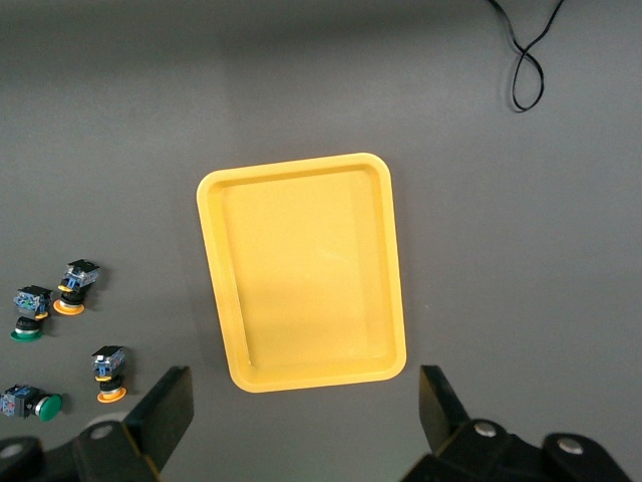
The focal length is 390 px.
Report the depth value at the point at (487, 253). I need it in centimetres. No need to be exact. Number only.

56

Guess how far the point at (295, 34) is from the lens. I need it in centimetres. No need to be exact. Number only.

51

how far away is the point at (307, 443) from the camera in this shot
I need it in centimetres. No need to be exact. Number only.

64

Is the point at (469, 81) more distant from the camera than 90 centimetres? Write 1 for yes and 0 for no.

0

